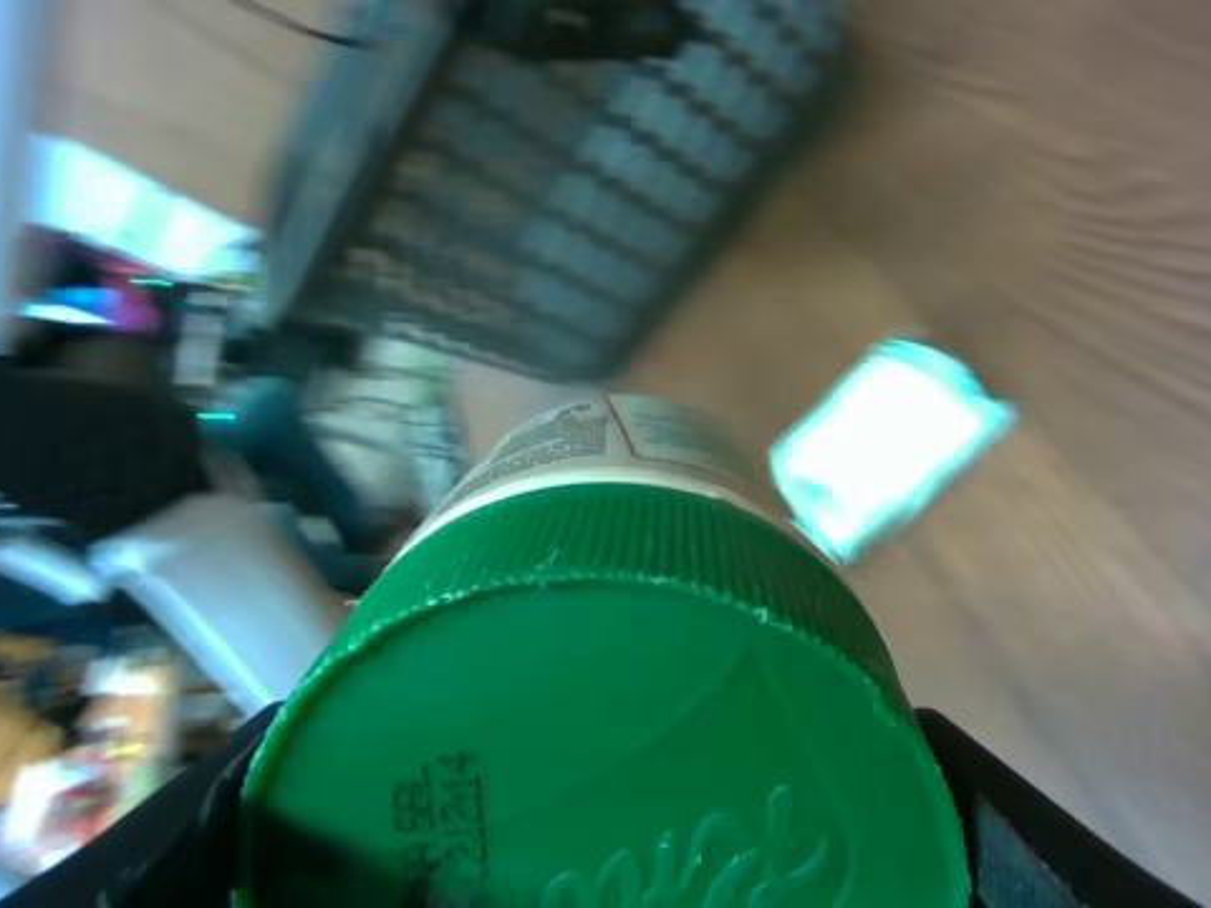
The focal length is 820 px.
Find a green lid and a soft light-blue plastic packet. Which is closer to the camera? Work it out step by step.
Green lid: at (594, 727), depth: about 6.8 cm
Soft light-blue plastic packet: at (909, 419), depth: about 41.9 cm
Comparison: 6.8 < 41.9
Answer: green lid
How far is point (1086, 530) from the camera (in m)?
0.356
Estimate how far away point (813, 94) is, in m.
0.560
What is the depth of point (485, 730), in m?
0.068
